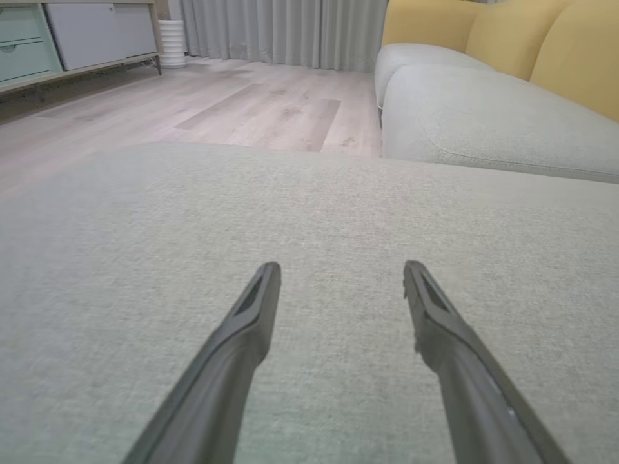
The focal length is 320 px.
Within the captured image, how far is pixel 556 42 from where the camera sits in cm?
111.9

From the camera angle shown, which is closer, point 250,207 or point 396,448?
point 396,448

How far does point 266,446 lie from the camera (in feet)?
0.393

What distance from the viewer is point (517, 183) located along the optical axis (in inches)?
12.12

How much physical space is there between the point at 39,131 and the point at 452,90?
1693mm

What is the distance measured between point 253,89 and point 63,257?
7.656 ft

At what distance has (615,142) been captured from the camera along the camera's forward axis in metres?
0.540

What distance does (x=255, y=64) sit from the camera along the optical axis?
10.782 ft

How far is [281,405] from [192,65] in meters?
3.469

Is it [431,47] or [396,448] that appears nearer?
[396,448]

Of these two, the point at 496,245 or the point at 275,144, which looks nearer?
the point at 496,245

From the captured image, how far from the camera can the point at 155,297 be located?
0.181 meters

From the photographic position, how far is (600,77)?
0.861m

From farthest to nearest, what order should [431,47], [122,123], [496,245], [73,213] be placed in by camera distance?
[431,47] > [122,123] > [73,213] > [496,245]

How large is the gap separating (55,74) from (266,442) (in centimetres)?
225.5

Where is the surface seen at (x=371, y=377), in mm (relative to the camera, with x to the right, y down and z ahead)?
(28, 66, 139)

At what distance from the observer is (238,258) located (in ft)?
0.672

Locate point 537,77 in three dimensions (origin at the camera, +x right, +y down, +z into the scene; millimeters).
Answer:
(944, -646, 1231)

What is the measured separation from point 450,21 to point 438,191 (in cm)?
253.5

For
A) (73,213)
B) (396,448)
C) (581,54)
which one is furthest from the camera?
(581,54)

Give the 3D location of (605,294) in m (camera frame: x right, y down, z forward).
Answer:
(0.181, 0.038, 0.172)

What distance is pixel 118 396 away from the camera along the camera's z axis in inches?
5.41

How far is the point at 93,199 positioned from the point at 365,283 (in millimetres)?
236
